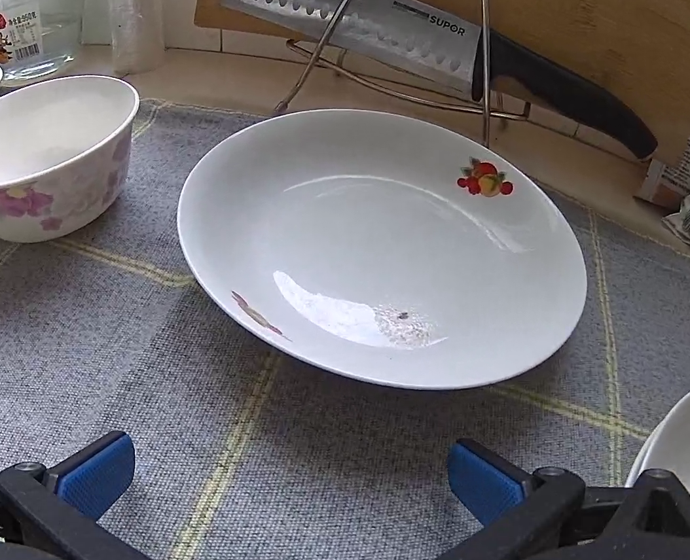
**Question:** Tell me how far into the scene point (163, 242) sits, measured from the camera.
[A] 4.2 inches
[B] 8.7 inches
**Answer:** B

**Question:** Point (311, 400) and point (650, 345): which is further from the camera?
[A] point (650, 345)
[B] point (311, 400)
**Answer:** A

**Question:** Point (541, 547) or point (547, 48): which one is farther away from the camera?
[A] point (541, 547)
[B] point (547, 48)
**Answer:** B

**Question:** Is point (371, 527) set back farther from the camera than point (296, 319)?
[A] Yes
[B] No
**Answer:** B

